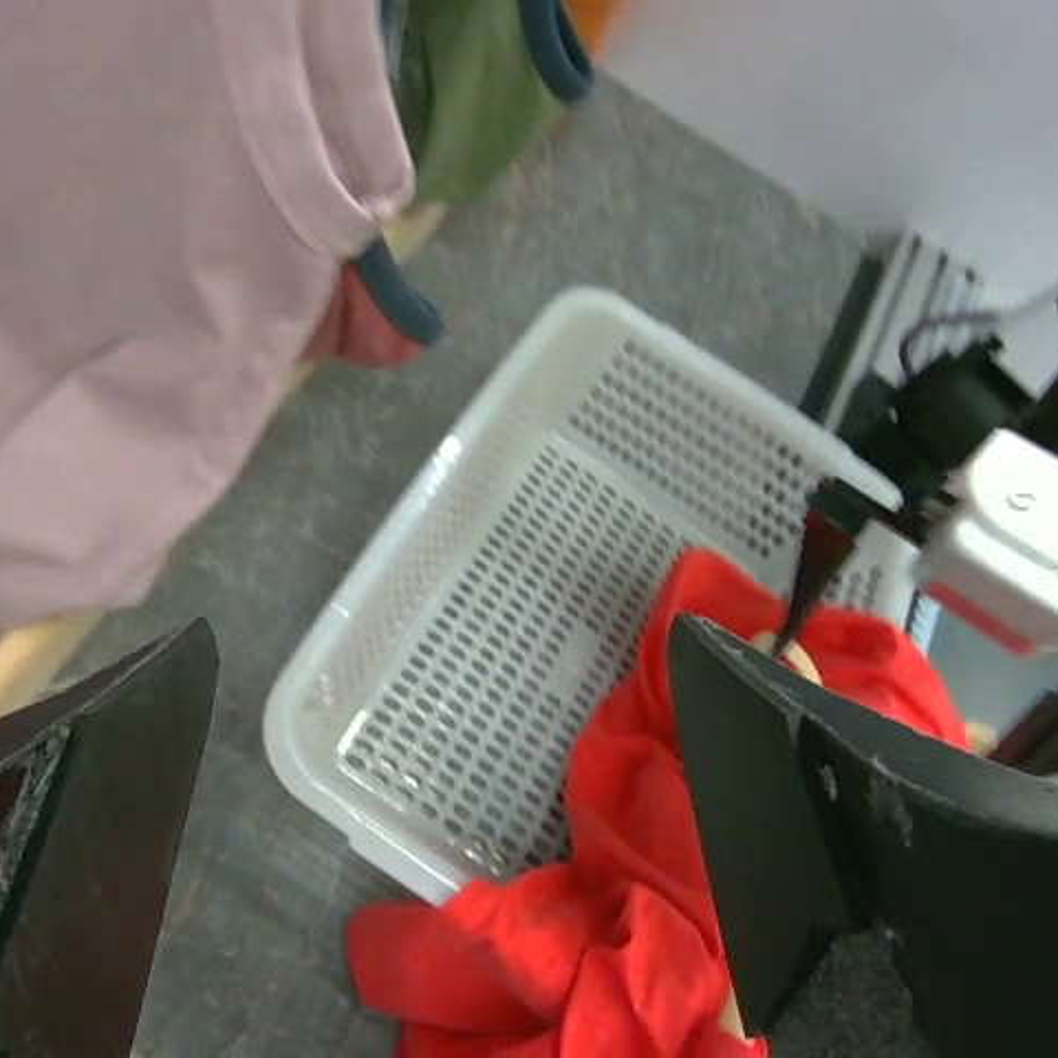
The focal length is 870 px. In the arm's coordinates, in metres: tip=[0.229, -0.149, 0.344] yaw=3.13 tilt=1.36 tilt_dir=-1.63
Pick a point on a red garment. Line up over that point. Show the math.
Red garment: at (591, 957)
Spot straight below the gripper: (300, 864)
Offset right in the image ≈ 0.112 m
Offset up in the image ≈ -0.046 m
Image right, in the arm's axes = (cos(yaw), sin(yaw)) = (cos(3.13), sin(3.13)) = (-1.000, 0.012)
Image up, in the arm's axes = (-sin(yaw), cos(yaw)) = (-0.012, -1.000)
Move = offset right * image right + offset up * image up = 0.112 * (-1.000, 0.012) + (-0.046) * (-0.012, -1.000) = (-0.111, 0.047) m
New position = tip + move = (0.229, -0.149) + (-0.111, 0.047) = (0.118, -0.102) m
Length of the move = sqrt((-0.111)^2 + 0.047^2) = 0.121 m
Lined up before the move (within 0.02 m)? 0.121 >= 0.02, so no
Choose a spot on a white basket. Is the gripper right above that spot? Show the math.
White basket: at (433, 699)
Spot straight below the gripper: (300, 864)
Offset right in the image ≈ 0.067 m
Offset up in the image ≈ 0.088 m
Image right, in the arm's axes = (cos(yaw), sin(yaw)) = (cos(3.13), sin(3.13)) = (-1.000, 0.012)
Image up, in the arm's axes = (-sin(yaw), cos(yaw)) = (-0.012, -1.000)
Move = offset right * image right + offset up * image up = 0.067 * (-1.000, 0.012) + 0.088 * (-0.012, -1.000) = (-0.068, -0.087) m
New position = tip + move = (0.229, -0.149) + (-0.068, -0.087) = (0.161, -0.236) m
Length of the move = sqrt((-0.068)^2 + (-0.087)^2) = 0.110 m
Lined up (within 0.02 m)? 0.110 >= 0.02, so no
